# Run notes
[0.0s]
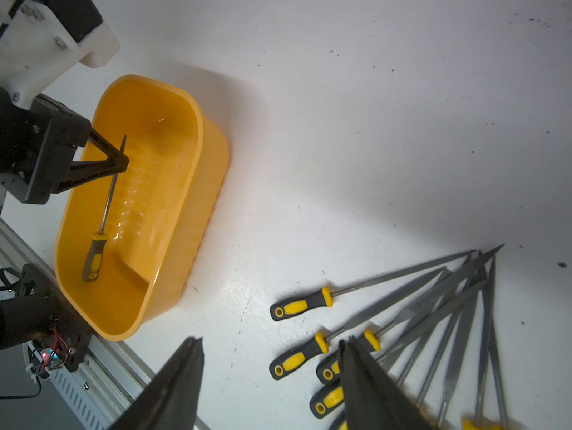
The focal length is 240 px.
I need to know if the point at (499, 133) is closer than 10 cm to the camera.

no

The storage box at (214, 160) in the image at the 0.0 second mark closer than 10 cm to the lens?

no

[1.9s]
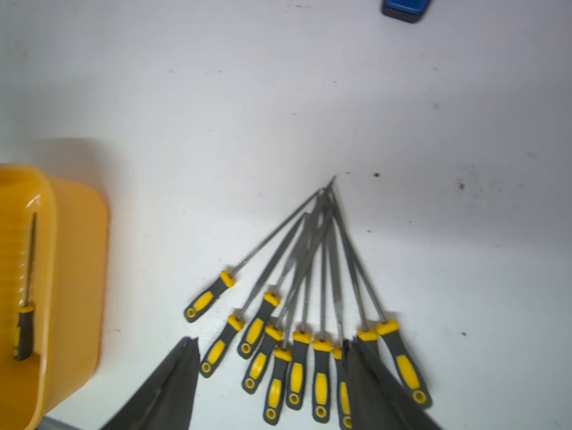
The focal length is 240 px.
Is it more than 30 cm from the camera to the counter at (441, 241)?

no

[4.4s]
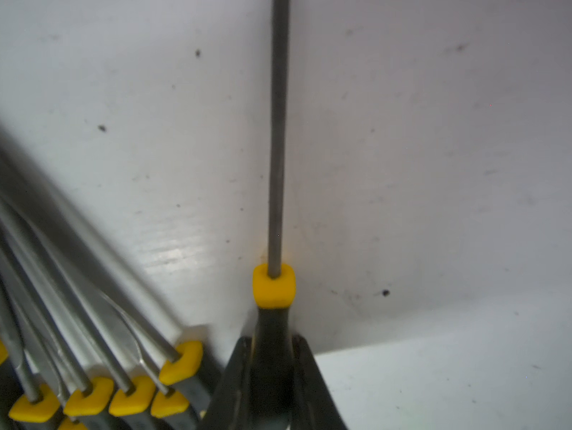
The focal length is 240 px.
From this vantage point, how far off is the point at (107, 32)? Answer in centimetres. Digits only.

4.8

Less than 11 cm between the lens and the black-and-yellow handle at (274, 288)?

yes

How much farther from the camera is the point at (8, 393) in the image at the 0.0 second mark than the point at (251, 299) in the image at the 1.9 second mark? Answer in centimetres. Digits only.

15.5

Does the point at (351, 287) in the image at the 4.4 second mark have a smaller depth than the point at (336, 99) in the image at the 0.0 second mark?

yes

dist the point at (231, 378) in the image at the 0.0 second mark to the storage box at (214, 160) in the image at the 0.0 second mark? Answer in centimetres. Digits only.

21.8

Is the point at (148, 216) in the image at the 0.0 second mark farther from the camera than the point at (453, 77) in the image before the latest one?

yes

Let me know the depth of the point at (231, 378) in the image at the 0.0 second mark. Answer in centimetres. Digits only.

25.7

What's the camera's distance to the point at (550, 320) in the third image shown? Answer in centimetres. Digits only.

9.0

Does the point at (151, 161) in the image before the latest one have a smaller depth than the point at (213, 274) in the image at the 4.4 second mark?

no

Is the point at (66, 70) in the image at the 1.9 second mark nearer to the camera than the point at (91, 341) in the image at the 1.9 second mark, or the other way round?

point at (91, 341) in the image at the 1.9 second mark

